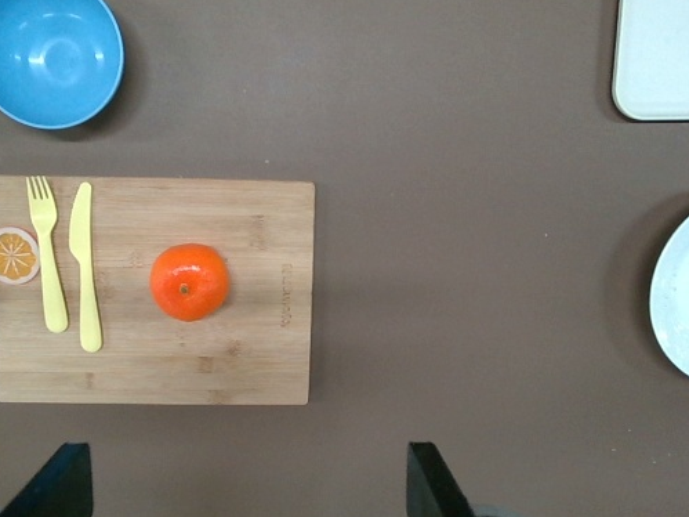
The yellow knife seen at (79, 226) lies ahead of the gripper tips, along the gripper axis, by 37 cm.
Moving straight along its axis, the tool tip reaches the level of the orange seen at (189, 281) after 33 cm.
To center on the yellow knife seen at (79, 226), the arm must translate left.
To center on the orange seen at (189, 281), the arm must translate left.
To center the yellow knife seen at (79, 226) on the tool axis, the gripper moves 19 cm left and 6 cm up.
